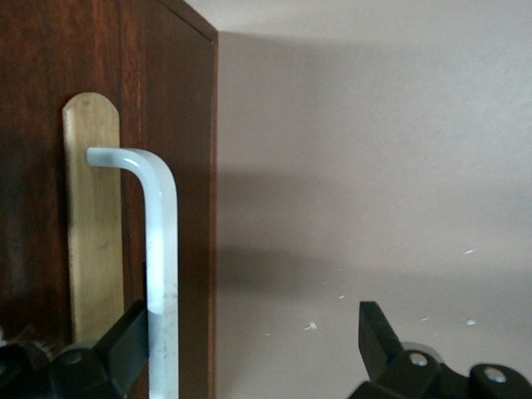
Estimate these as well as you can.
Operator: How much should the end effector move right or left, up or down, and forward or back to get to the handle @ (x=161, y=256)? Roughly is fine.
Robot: 32 millimeters left / 41 millimeters up / 36 millimeters back
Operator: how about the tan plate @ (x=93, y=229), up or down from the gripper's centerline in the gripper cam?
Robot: Up
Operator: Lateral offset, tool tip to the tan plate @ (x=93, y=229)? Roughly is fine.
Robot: 65 millimeters left
